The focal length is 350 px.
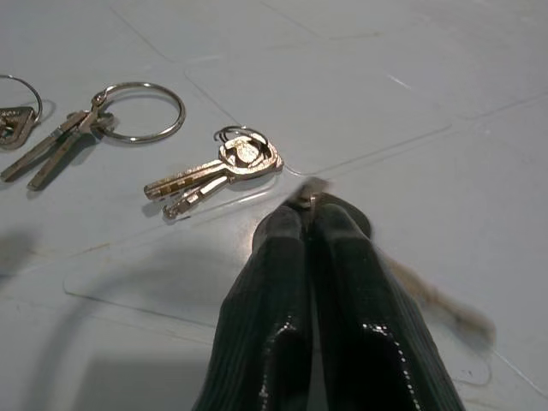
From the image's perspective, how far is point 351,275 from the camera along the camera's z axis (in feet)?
0.220

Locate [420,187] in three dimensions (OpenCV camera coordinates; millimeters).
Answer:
(61, -5, 144)

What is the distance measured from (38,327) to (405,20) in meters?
0.305

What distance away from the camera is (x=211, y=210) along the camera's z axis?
0.125 meters

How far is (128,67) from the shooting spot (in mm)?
182

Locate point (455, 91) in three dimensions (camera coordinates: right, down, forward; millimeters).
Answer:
(108, -65, 206)

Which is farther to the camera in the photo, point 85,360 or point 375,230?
point 375,230

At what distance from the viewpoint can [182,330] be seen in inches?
3.78

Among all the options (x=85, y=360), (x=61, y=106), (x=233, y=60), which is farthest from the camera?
(x=233, y=60)

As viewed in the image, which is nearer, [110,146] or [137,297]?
[137,297]

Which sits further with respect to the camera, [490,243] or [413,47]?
[413,47]

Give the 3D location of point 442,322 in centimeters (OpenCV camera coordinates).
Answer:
(5.1, 3.7, 10.4)

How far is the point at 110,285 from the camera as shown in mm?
103

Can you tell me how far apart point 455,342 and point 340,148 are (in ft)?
0.289

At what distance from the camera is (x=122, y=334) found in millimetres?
94

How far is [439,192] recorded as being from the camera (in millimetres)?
143

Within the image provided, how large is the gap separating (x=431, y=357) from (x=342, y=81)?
0.546 ft

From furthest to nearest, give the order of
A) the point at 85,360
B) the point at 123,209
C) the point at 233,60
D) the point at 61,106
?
the point at 233,60 → the point at 61,106 → the point at 123,209 → the point at 85,360

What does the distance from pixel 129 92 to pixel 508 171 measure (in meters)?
0.181

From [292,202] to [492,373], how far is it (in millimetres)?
80

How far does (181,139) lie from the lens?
0.148m

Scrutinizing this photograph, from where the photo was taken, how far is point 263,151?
14.2 centimetres
